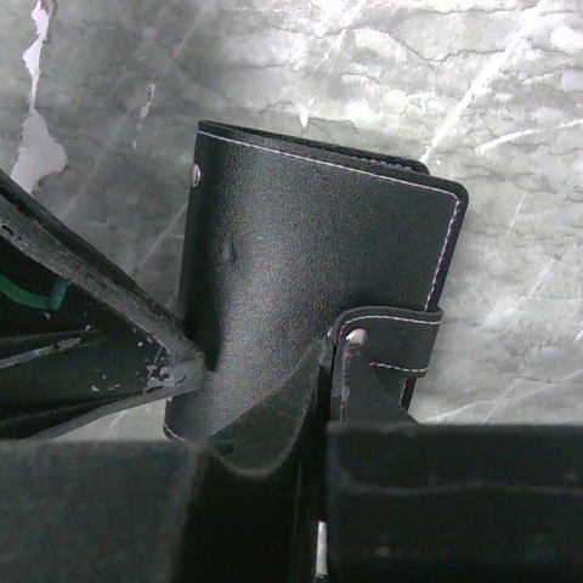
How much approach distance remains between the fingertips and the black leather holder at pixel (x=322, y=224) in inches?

1.2 in.

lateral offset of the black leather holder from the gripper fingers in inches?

Left 0.2 in.

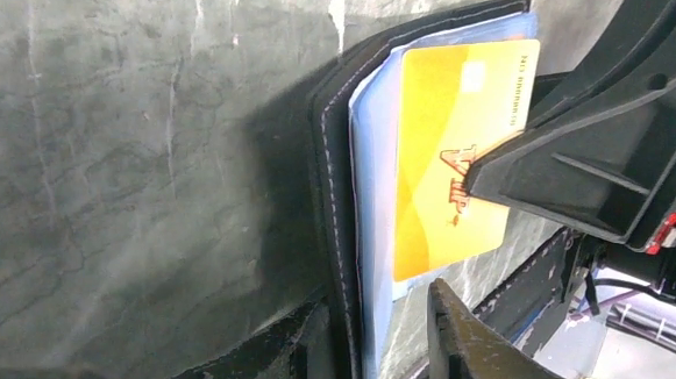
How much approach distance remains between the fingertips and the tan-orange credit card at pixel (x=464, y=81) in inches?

2.3 in.

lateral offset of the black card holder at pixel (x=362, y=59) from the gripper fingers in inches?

Left 0.2 in.

